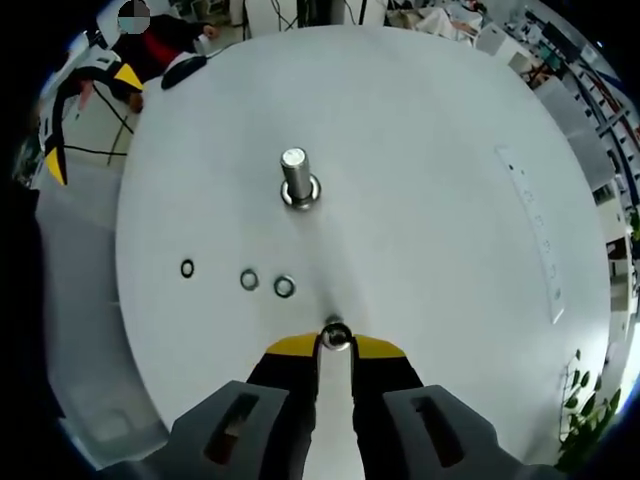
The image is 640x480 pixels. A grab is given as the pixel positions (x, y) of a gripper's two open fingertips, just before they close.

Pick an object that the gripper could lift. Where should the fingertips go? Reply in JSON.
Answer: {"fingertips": [[258, 189], [338, 170]]}

